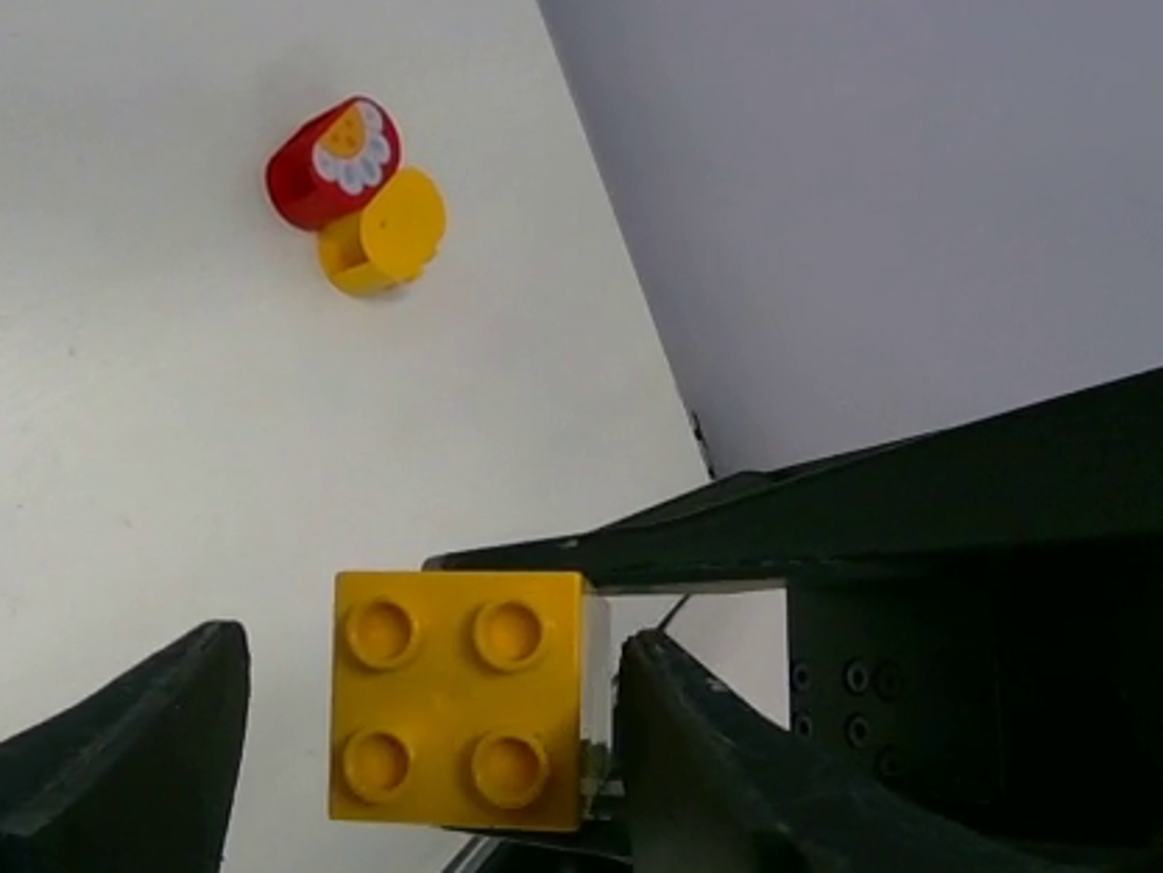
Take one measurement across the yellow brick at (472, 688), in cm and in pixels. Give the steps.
True size ≈ 3.2 cm
Endpoints: (472, 570), (472, 832)
Apparent size = 832 − 570 = 262 px
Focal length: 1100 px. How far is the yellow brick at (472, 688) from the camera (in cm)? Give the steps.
Distance = focal length × true size ÷ apparent size = 1100 × 3.2 ÷ 262 = 13.4 cm
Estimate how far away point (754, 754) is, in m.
0.10
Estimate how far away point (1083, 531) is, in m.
0.14
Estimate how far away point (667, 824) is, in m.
0.11
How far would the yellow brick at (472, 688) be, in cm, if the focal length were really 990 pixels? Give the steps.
Distance = focal length × true size ÷ apparent size = 990 × 3.2 ÷ 262 = 12.1 cm
